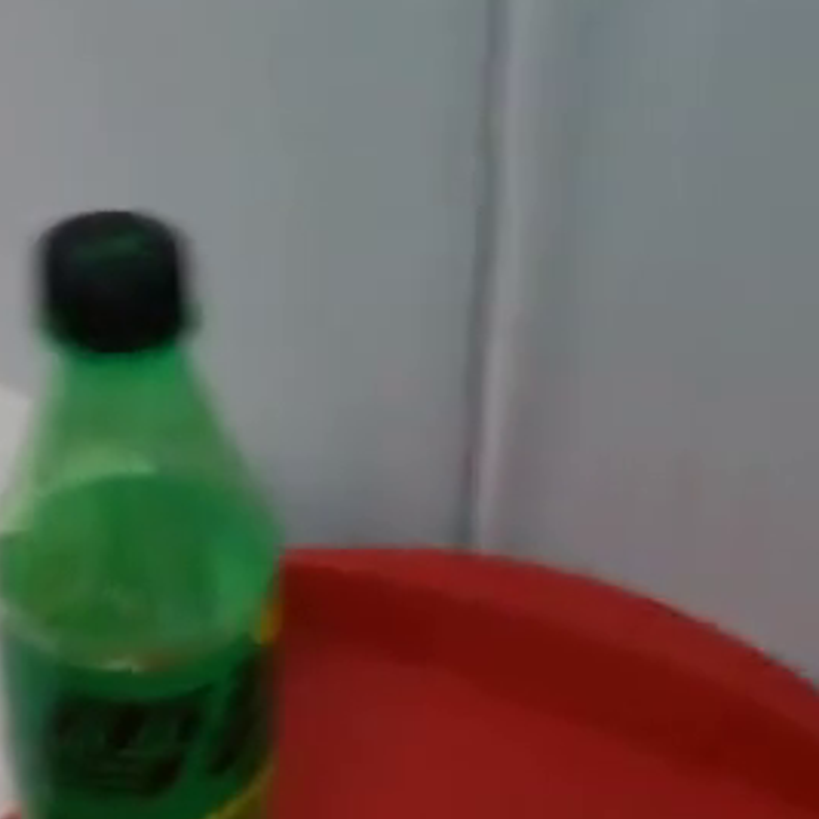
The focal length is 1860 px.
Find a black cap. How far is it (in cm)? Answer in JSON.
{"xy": [108, 268], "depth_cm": 35.9}
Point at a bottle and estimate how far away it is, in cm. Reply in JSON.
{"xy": [136, 544], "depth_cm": 38.9}
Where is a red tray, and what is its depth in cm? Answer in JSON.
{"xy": [553, 789], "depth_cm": 57.2}
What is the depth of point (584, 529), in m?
0.607
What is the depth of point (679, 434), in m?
0.569
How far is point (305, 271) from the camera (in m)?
0.606
